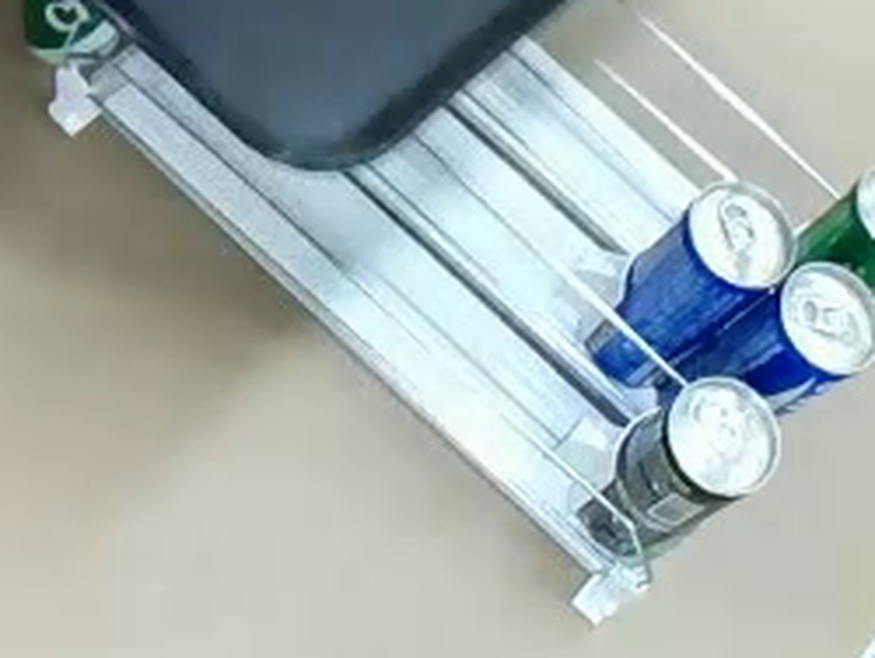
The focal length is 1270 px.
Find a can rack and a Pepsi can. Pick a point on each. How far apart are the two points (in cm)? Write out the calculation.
Can rack: at (463, 260), depth ≈ 65.1 cm
Pepsi can: at (729, 246), depth ≈ 53.5 cm
Gap in the image plane ≈ 11.3 cm
Depth gap = 65.1 - 53.5 = 11.6 cm
Straight-line distance = sqrt(gap in the image plane^2 + depth gap^2) = sqrt(11.3^2 + 11.6^2) = 16.2 cm
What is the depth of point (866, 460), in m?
0.69
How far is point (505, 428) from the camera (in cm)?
62.5
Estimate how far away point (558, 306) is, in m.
0.66
